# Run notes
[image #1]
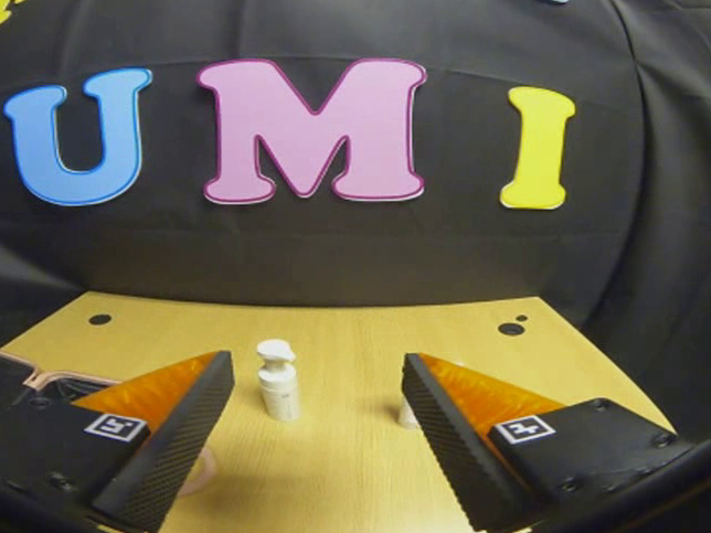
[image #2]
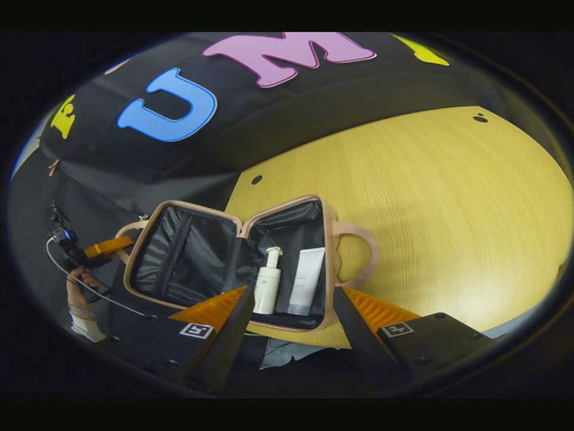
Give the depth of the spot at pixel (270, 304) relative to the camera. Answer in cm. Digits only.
32.2
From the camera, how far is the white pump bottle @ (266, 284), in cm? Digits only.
34.2
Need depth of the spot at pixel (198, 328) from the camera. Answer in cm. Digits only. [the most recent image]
6.5
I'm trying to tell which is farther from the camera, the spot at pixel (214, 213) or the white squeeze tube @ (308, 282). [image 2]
spot at pixel (214, 213)
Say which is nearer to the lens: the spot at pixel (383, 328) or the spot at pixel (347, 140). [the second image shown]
spot at pixel (383, 328)
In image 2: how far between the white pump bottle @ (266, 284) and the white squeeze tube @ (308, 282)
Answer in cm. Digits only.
8.6
